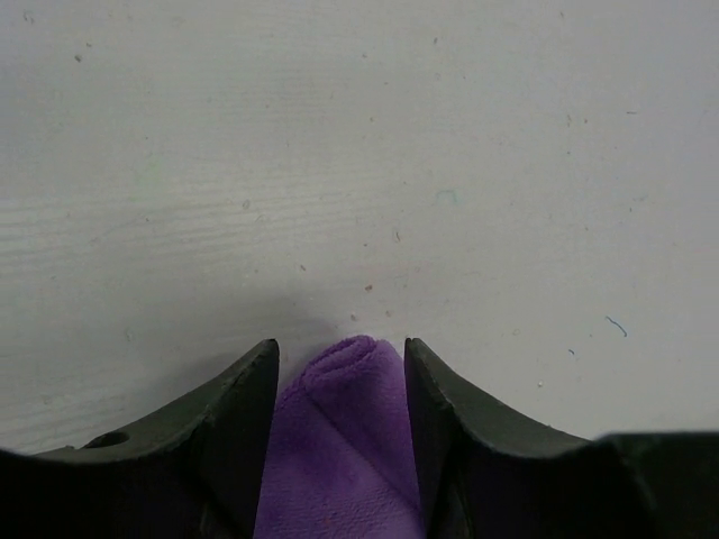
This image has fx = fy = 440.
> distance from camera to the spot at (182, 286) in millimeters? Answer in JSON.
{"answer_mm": 170}
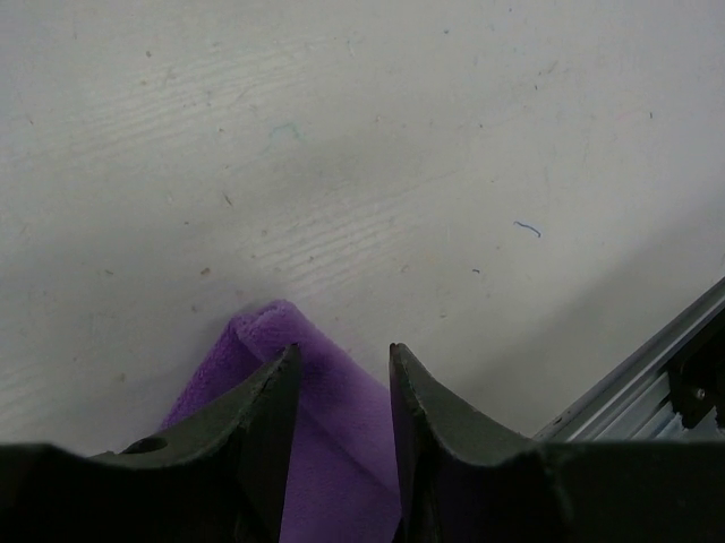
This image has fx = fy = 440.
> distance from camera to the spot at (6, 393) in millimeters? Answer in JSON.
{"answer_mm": 148}
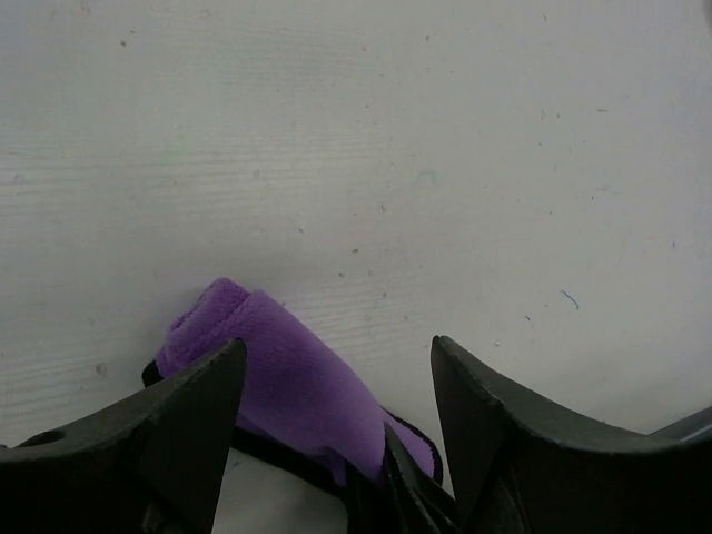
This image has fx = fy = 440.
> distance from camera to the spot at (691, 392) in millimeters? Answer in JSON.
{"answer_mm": 402}
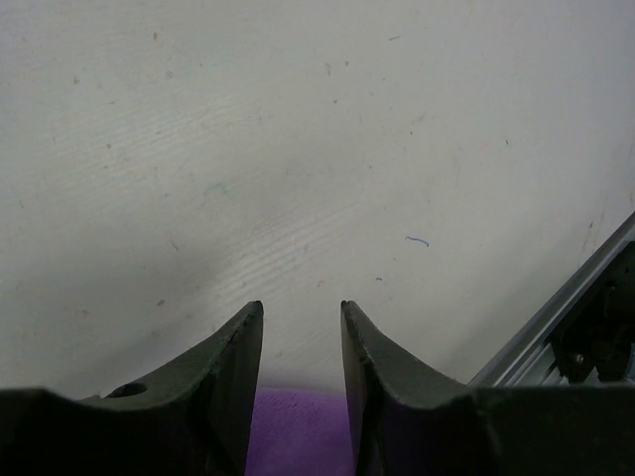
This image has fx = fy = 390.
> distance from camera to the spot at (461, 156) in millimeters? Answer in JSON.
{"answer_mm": 308}
